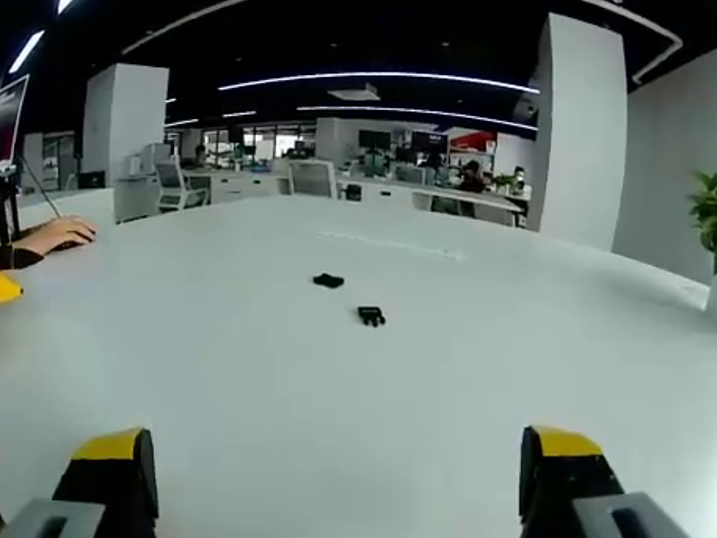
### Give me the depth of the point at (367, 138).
roughly 524.0 centimetres

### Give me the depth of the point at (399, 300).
roughly 35.2 centimetres

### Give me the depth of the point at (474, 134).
roughly 506.4 centimetres

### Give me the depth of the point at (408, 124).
roughly 532.4 centimetres

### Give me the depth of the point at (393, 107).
roughly 527.2 centimetres

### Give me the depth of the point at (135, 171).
roughly 368.3 centimetres

